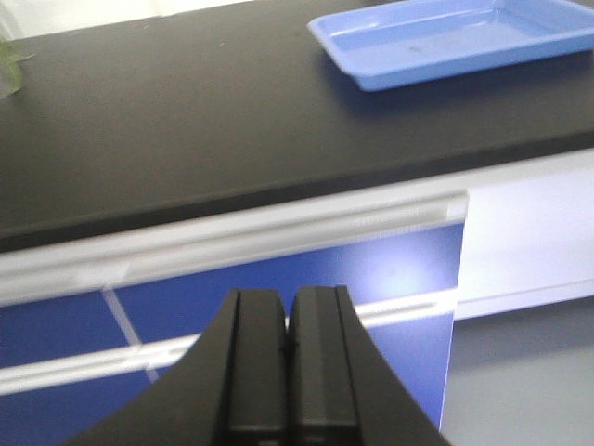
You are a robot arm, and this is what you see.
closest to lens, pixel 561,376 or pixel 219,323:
pixel 219,323
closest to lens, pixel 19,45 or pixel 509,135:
pixel 509,135
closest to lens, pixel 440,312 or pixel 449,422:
pixel 440,312
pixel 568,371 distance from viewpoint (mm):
1050
